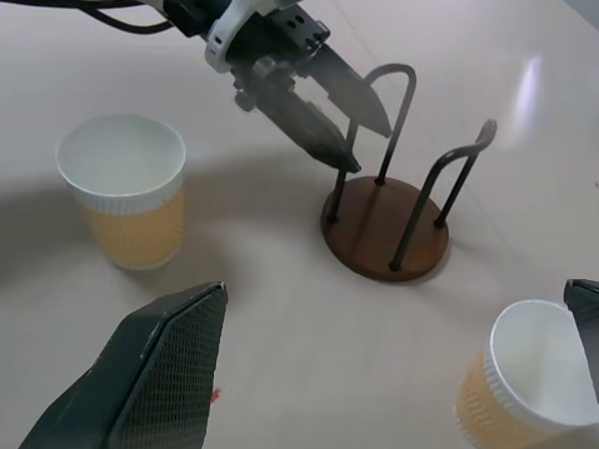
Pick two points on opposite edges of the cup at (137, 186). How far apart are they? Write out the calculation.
Actual size ≈ 10.0 cm
Opposite edges: (100, 117), (173, 254)
Size in the image = sqrt((173 - 100)^2 + (254 - 117)^2) = 155 px
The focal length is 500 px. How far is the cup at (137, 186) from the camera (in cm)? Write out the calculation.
Distance from the camera = focal length * actual size / size in the image = 500 * 10.0 / 155 = 32.3 cm
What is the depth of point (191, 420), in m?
0.082
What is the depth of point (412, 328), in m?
0.357
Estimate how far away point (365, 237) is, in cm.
39.1
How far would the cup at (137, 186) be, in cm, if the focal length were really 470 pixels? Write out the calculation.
Distance from the camera = focal length * actual size / size in the image = 470 * 10.0 / 155 = 30.3 cm
